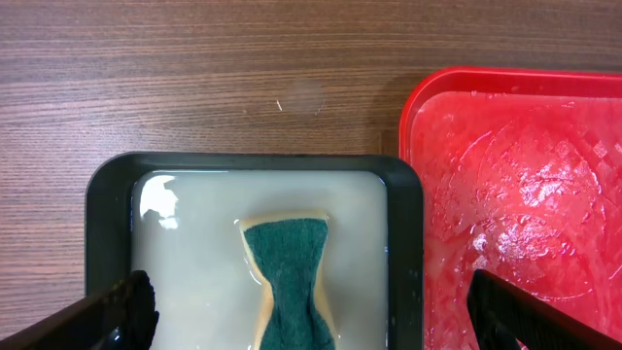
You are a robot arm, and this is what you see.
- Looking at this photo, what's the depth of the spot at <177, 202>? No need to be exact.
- ~8in
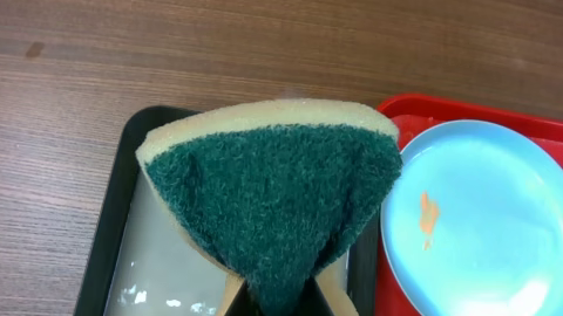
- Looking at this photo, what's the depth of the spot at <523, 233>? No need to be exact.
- ~13in
